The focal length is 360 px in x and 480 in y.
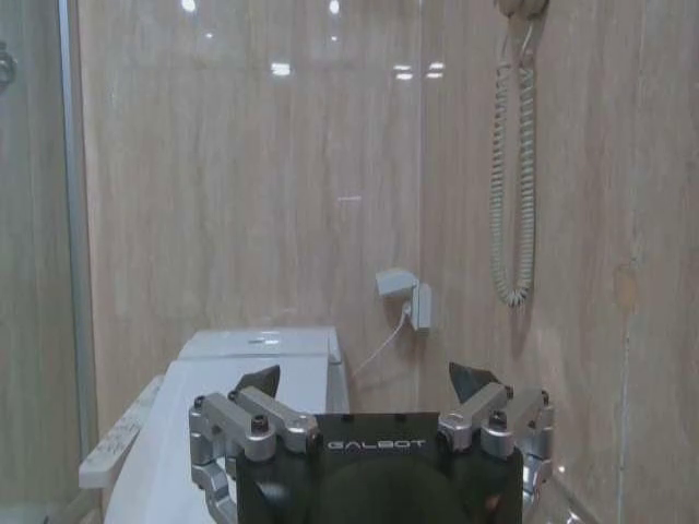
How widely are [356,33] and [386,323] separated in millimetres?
713

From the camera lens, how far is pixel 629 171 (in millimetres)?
335

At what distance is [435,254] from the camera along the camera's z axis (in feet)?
3.214

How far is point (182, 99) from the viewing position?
1.110 metres

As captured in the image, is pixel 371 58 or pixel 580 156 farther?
pixel 371 58

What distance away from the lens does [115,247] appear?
1106 millimetres

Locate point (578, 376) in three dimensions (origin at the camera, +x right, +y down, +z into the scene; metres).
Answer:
(0.258, 0.092, 0.402)

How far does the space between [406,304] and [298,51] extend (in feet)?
2.275

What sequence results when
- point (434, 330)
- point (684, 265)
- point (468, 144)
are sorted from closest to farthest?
point (684, 265), point (468, 144), point (434, 330)

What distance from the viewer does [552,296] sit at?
1.488 feet

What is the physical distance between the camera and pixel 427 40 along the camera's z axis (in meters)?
1.069

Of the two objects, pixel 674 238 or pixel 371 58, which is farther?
pixel 371 58

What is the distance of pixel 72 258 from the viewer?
107.3cm

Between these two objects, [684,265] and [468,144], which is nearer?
[684,265]

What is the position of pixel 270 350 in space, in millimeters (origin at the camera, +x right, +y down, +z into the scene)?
(-205, 151, 865)

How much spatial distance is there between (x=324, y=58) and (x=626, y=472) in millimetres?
1091

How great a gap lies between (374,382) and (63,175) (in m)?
1.067

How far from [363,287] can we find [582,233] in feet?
2.574

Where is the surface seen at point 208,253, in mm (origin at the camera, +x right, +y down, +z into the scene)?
(-464, -36, 1116)

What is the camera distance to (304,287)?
1.133m

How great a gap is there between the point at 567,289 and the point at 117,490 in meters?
0.750

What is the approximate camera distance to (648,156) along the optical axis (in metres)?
0.316

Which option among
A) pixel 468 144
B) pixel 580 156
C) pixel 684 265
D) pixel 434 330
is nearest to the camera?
pixel 684 265
